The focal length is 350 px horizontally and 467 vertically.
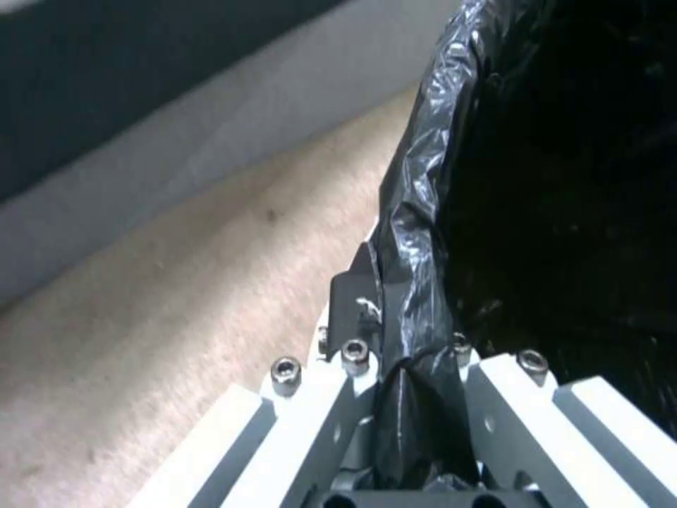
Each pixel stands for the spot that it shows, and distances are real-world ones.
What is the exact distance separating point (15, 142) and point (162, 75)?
0.161 metres

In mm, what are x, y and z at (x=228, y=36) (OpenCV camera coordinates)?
(-145, -218, 447)

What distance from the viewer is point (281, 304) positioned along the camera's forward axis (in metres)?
0.485

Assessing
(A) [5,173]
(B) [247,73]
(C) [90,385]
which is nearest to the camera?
(A) [5,173]

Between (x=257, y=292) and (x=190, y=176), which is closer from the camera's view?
(x=257, y=292)

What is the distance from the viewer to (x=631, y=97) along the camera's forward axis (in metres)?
0.153

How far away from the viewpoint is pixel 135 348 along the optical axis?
1.561 feet

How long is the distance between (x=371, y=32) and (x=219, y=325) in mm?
447

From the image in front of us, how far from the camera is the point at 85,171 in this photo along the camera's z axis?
19.21 inches

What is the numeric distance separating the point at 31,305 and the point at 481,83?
2.198 ft

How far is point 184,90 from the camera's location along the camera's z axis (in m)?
0.447

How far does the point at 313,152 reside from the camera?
644 mm

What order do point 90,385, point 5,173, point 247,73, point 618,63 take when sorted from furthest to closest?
point 247,73
point 90,385
point 5,173
point 618,63

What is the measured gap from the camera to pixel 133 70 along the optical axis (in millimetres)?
396

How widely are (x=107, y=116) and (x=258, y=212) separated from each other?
0.235 meters

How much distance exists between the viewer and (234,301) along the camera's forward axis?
0.495 metres

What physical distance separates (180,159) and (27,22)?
0.251 meters

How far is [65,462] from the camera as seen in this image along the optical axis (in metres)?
0.408

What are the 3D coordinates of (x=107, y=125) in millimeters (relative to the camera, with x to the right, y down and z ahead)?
(-280, -121, 412)

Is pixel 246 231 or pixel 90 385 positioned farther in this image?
pixel 246 231

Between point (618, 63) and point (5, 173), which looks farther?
point (5, 173)

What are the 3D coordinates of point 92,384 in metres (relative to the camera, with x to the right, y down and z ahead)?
(-0.331, 0.126, 0.455)

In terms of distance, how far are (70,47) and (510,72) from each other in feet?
1.361
